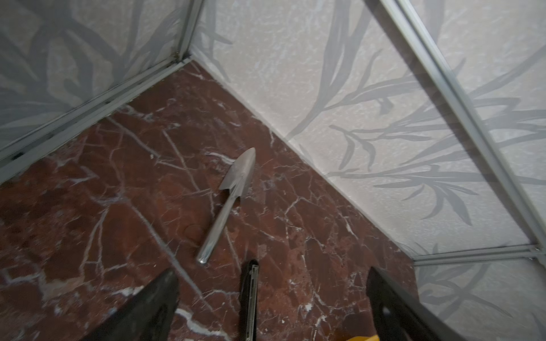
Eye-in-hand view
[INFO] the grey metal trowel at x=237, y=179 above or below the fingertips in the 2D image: above
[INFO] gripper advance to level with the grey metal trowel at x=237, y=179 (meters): 0.314
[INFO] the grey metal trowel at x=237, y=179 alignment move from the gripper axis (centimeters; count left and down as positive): (7.2, 12.3)
